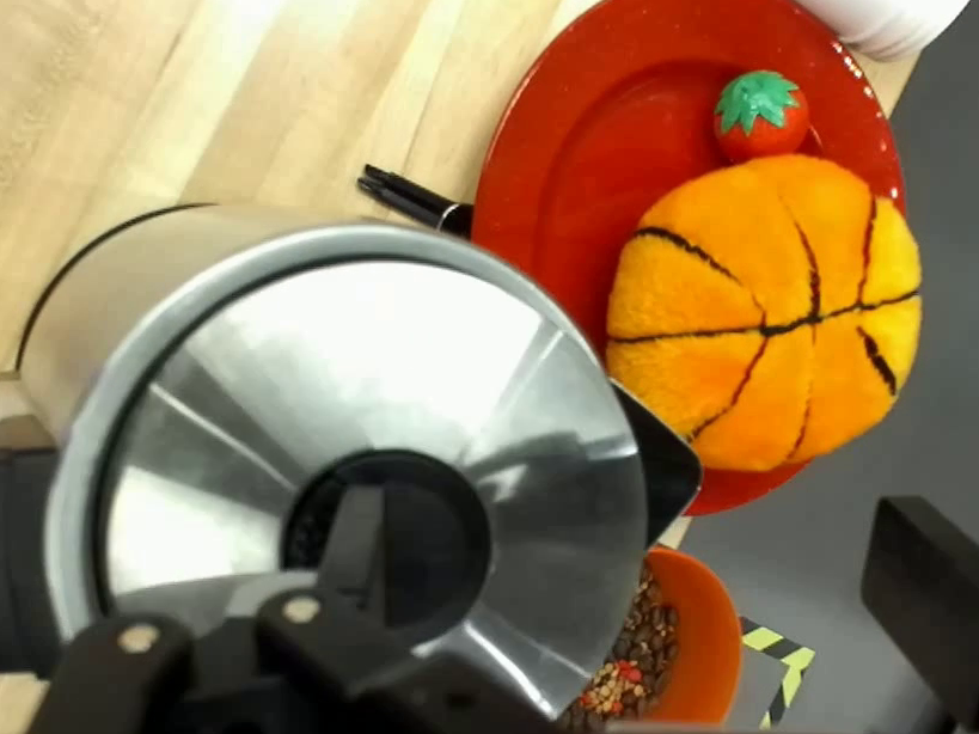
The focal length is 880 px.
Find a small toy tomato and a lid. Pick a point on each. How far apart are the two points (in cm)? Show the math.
Small toy tomato: pixel (760, 110), depth ≈ 41.7 cm
Lid: pixel (399, 375), depth ≈ 16.7 cm
Offset across the image ≈ 20.6 cm
Depth offset = 41.7 - 16.7 = 25.0 cm
Total distance = sqrt(offset across the image^2 + depth offset^2) = sqrt(20.6^2 + 25.0^2) = 32.4 cm
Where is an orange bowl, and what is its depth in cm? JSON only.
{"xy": [707, 666], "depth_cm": 44.4}
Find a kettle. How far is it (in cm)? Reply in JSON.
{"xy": [282, 358], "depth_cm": 15.9}
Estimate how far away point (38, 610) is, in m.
0.152
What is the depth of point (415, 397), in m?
0.169
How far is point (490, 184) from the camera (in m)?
0.388
